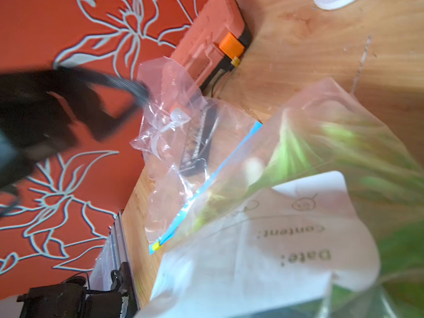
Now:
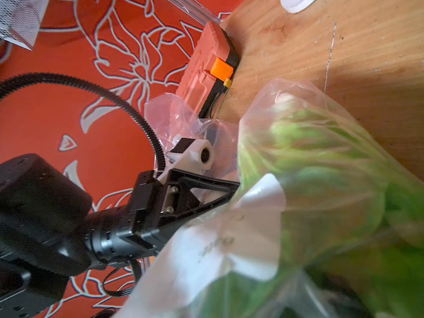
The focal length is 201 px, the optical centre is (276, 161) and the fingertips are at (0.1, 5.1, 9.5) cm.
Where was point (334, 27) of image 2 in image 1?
[367, 41]
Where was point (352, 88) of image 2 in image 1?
[379, 111]
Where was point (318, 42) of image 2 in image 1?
[347, 51]
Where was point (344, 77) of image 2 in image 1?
[372, 97]
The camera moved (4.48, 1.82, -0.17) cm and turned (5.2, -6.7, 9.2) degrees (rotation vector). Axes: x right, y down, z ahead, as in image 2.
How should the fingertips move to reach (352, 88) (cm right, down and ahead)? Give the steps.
Match in image 1: (379, 111)
Lens distortion: small
With the camera's turn undone = (379, 111) rotated by (-5.2, 6.7, -9.2) degrees = (399, 109)
Disparity in x = 399 − 352 = 47 px
Pixels from centre = 399 − 276 = 123 px
Depth = (focal length × move right − pixels from centre × move ahead) / disparity = (201 × 4.48 − 123 × (-0.17)) / 47 = (900.48 − (-20.91)) / 47 = 921.39 / 47 = 19.6 cm
Right of the camera ≈ 7.4 cm
Down from the camera ≈ -6.6 cm
Offset = (right, down, depth) − fingertips = (7.4, -6.6, 19.6) − (0.1, 5.1, 9.5) = (7.3, -11.7, 10.1) cm
Between the fingers? no
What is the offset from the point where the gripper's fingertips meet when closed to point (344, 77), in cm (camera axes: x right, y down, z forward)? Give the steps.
Match in image 1: (372, 97)
Lens distortion: small
With the camera's turn undone = (372, 97) rotated by (-5.2, 6.7, -9.2) degrees = (389, 96)
Disparity in x = 389 − 344 = 45 px
Pixels from centre = 389 − 276 = 113 px
Depth = (focal length × move right − pixels from centre × move ahead) / disparity = (201 × 4.48 − 113 × (-0.17)) / 45 = (900.48 − (-19.21)) / 45 = 919.69 / 45 = 20.4 cm
Right of the camera ≈ 6.9 cm
Down from the camera ≈ -8.0 cm
Offset = (right, down, depth) − fingertips = (6.9, -8.0, 20.4) − (0.1, 5.1, 9.5) = (6.8, -13.1, 10.9) cm
Between the fingers? no
